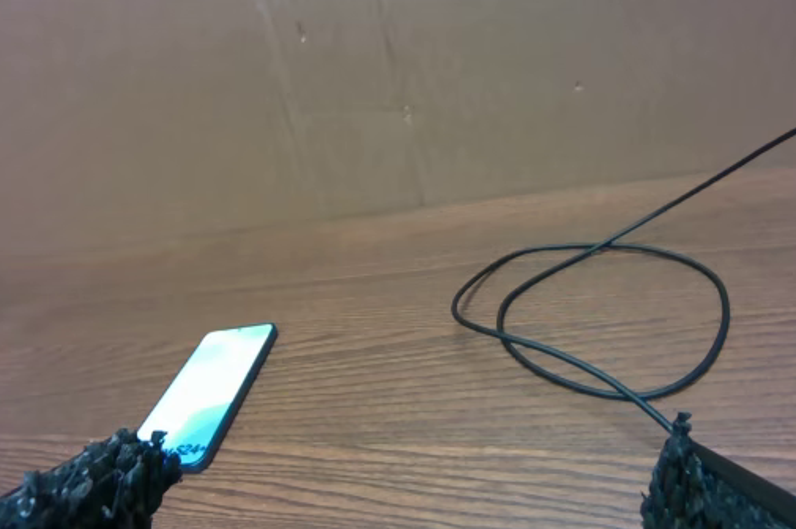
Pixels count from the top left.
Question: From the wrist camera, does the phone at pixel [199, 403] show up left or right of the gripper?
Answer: Left

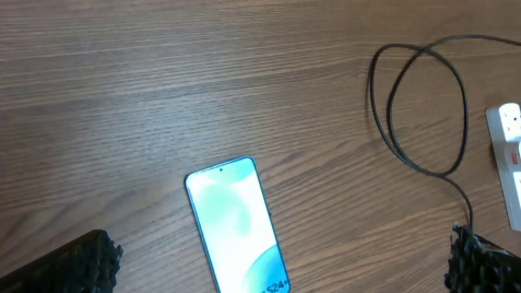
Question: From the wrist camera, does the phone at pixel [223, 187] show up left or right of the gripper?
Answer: Left

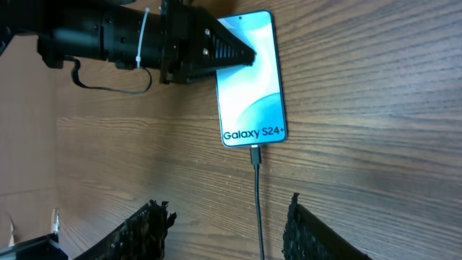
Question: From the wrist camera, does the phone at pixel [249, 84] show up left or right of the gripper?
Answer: Right

